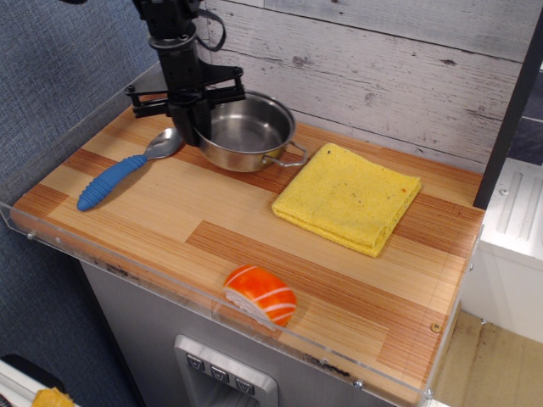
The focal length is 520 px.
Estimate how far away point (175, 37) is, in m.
0.40
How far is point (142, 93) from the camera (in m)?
0.44
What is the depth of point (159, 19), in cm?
39.4
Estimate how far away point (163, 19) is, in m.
0.39
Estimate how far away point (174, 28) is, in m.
0.40
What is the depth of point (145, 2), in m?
0.38
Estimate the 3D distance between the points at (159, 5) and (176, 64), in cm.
5.1
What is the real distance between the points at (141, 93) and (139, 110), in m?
0.02
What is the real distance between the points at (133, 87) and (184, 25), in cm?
7.9
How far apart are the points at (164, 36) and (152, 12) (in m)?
0.02
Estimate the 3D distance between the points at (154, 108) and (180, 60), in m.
0.06
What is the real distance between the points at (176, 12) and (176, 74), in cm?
5.5
